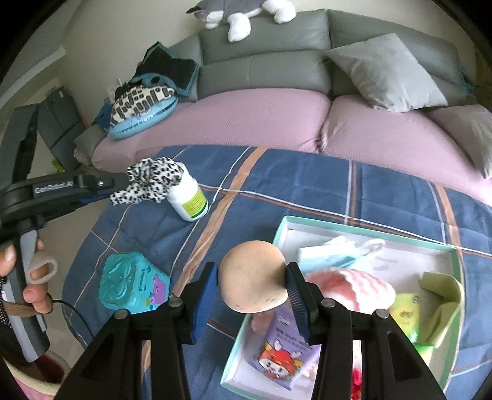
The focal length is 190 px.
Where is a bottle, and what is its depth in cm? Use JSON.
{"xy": [188, 197], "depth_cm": 28.8}
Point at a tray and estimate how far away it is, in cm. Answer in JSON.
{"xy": [365, 231], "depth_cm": 21.2}
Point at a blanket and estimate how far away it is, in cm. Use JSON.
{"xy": [307, 185], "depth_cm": 31.7}
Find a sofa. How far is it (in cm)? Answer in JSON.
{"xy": [261, 117], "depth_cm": 54.1}
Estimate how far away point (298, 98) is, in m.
0.621
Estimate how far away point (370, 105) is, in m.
0.488
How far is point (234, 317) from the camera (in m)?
0.215
